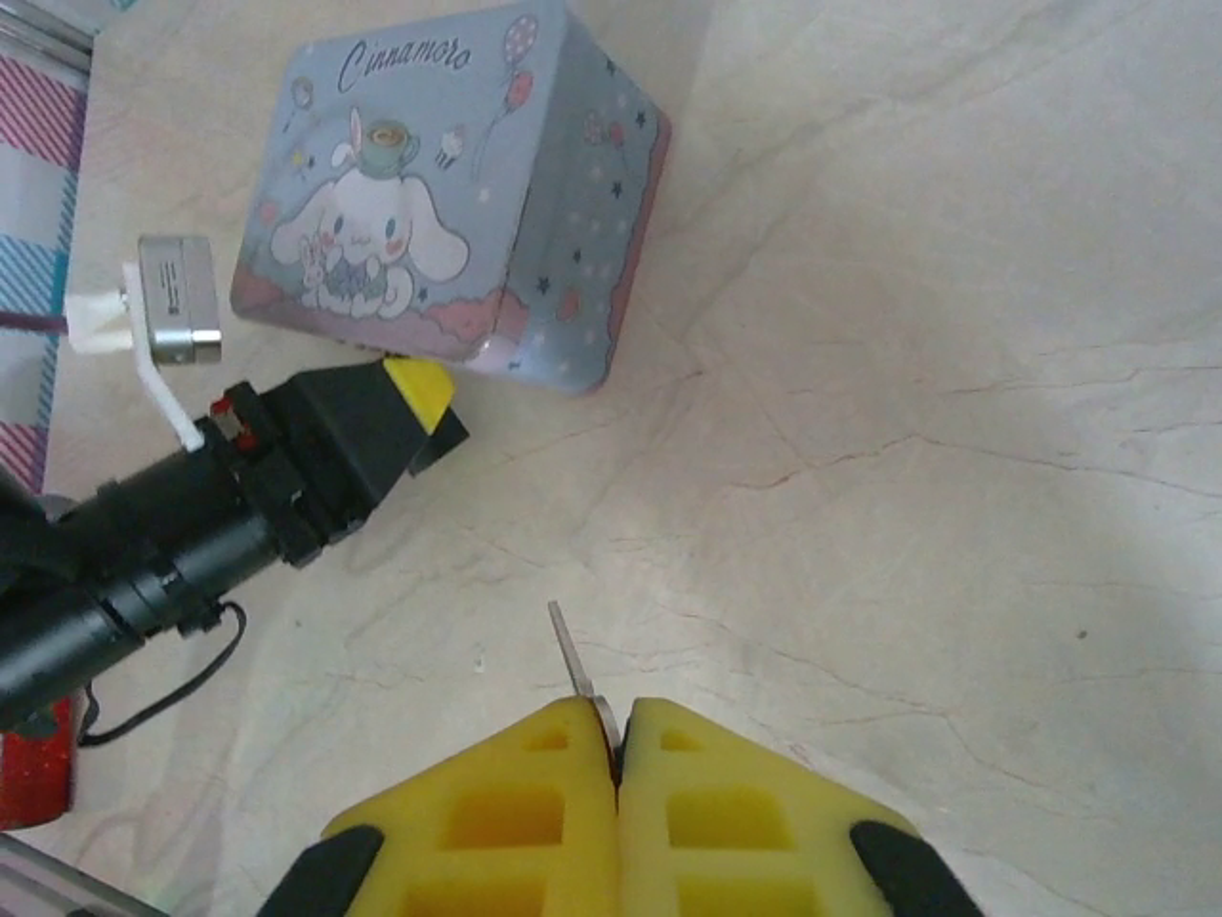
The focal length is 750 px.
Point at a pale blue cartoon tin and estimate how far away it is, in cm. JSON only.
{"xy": [455, 195], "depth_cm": 27.2}
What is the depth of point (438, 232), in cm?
27.5
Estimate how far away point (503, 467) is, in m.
0.34
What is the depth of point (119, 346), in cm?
29.0
